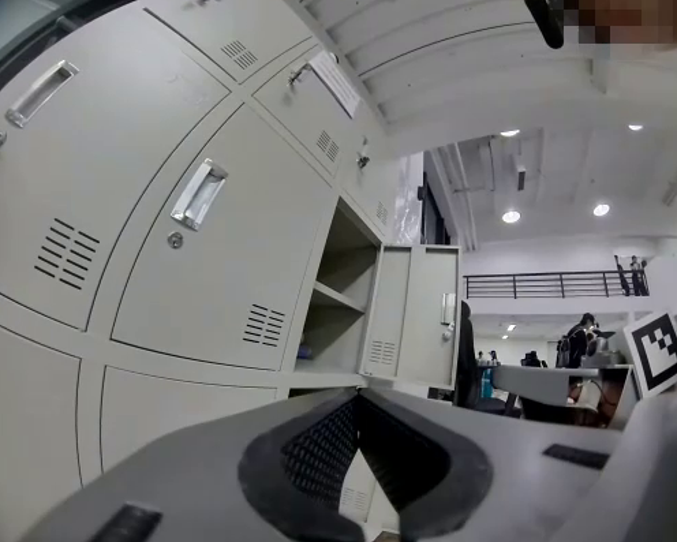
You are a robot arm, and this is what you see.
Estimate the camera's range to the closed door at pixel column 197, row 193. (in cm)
26.2
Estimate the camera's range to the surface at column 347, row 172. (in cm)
55.0
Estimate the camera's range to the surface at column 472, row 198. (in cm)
479.7
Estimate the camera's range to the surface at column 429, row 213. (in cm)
445.8
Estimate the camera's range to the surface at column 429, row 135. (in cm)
140.7
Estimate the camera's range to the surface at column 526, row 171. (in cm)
340.0
